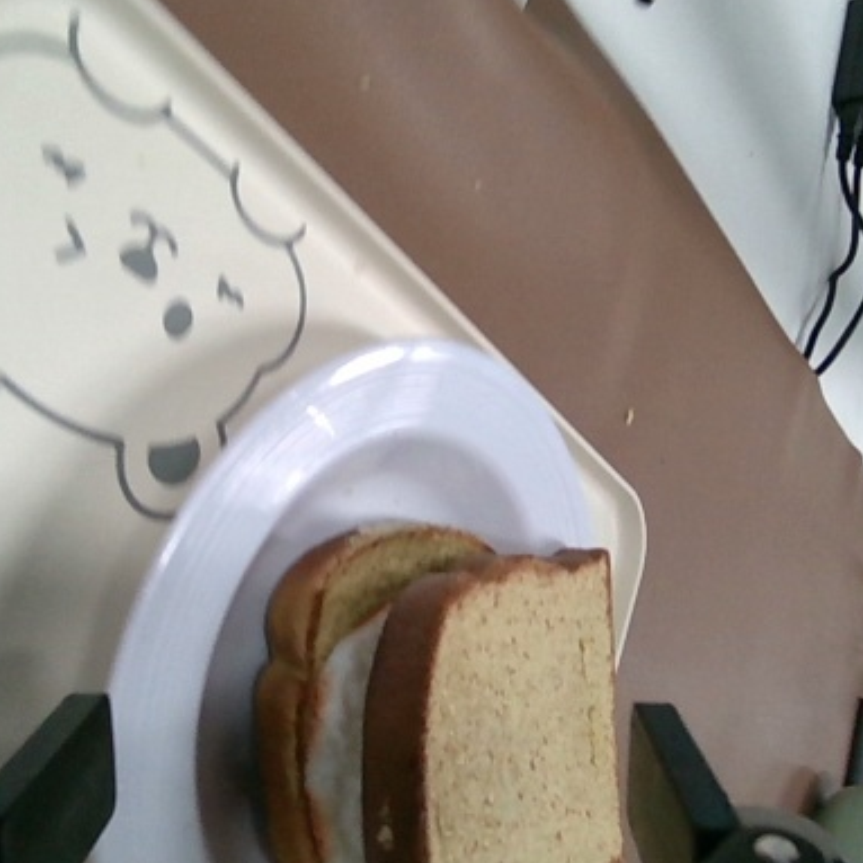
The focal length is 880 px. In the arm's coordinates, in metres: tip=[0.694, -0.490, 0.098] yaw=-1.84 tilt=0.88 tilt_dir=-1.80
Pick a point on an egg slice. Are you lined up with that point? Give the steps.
Egg slice: at (341, 758)
Spot straight below the gripper: (112, 656)
Error right in the image ≈ 0.051 m
Error up in the image ≈ -0.037 m
Image right, in the arm's axes = (cos(yaw), sin(yaw)) = (cos(-1.84), sin(-1.84)) = (-0.266, -0.964)
Image up, in the arm's axes = (-sin(yaw), cos(yaw)) = (0.964, -0.266)
Move = error right × image right + error up × image up = 0.051 × (-0.266, -0.964) + (-0.037) × (0.964, -0.266) = (-0.049, -0.039) m
Goal = tip + move = (0.694, -0.490) + (-0.049, -0.039) = (0.645, -0.529) m
Length of the move = √((-0.049)² + (-0.039)²) = 0.063 m
Lined up (within 0.02 m)? 0.063 ≥ 0.02, so no
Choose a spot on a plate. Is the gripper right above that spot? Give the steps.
Plate: at (379, 456)
Spot straight below the gripper: (112, 656)
Error right in the image ≈ 0.096 m
Error up in the image ≈ 0.043 m
Image right, in the arm's axes = (cos(yaw), sin(yaw)) = (cos(-1.84), sin(-1.84)) = (-0.266, -0.964)
Image up, in the arm's axes = (-sin(yaw), cos(yaw)) = (0.964, -0.266)
Move = error right × image right + error up × image up = 0.096 × (-0.266, -0.964) + 0.043 × (0.964, -0.266) = (0.016, -0.104) m
Goal = tip + move = (0.694, -0.490) + (0.016, -0.104) = (0.710, -0.594) m
Length of the move = √(0.016² + (-0.104)²) = 0.105 m
Lined up (within 0.02 m)? 0.105 ≥ 0.02, so no
